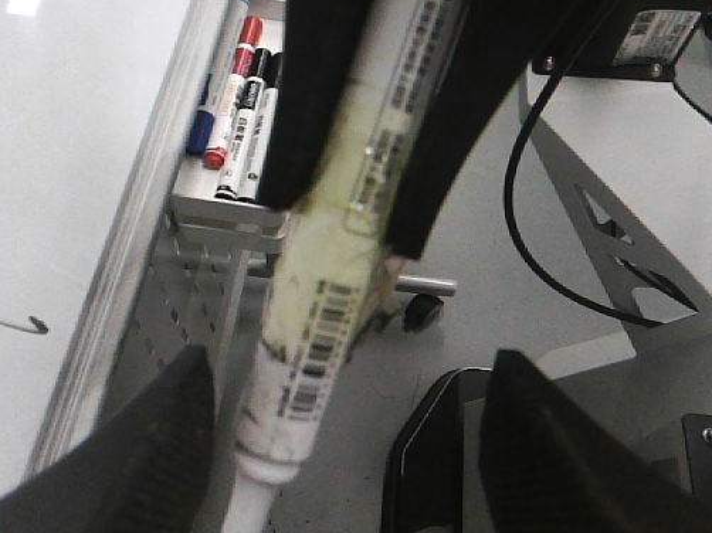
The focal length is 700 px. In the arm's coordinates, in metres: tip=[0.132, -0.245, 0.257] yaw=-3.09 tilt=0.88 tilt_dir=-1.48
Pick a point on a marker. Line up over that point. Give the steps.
Marker: pixel (322, 311)
Spot straight below the gripper: (350, 397)
Error right in the picture: about -0.004 m
Error up in the picture: about 0.007 m
Picture right, in the arm's axes = (cos(yaw), sin(yaw)) = (cos(-3.09), sin(-3.09)) = (-0.999, -0.052)
Picture up, in the arm's axes = (-sin(yaw), cos(yaw)) = (0.052, -0.999)
Move = error right * picture right + error up * picture up = -0.004 * (-0.999, -0.052) + 0.007 * (0.052, -0.999) = (0.004, -0.007) m
Goal = tip + move = (0.132, -0.245) + (0.004, -0.007) = (0.136, -0.252) m
Length of the move = sqrt(0.004^2 + (-0.007)^2) = 0.008 m
Lined up before the move (within 0.02 m)? 0.008 < 0.02, so yes
